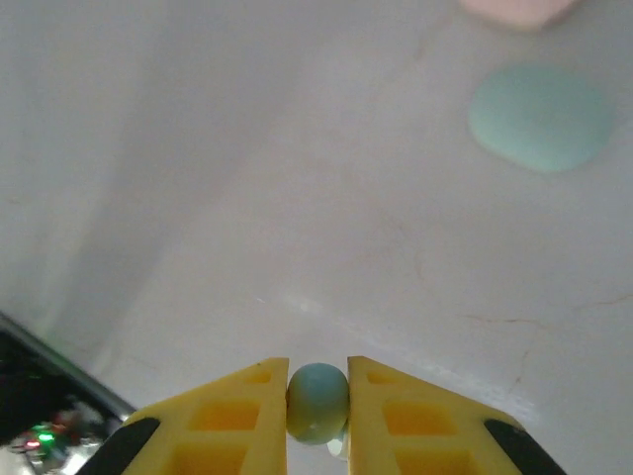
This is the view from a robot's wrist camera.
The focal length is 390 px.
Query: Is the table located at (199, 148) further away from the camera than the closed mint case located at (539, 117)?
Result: Yes
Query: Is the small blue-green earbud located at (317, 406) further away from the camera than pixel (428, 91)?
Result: No
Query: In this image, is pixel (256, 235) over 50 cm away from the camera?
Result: No
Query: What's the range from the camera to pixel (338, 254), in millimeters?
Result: About 254 mm
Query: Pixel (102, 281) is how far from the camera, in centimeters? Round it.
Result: About 36 cm
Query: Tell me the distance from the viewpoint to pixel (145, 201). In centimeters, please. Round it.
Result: About 32 cm
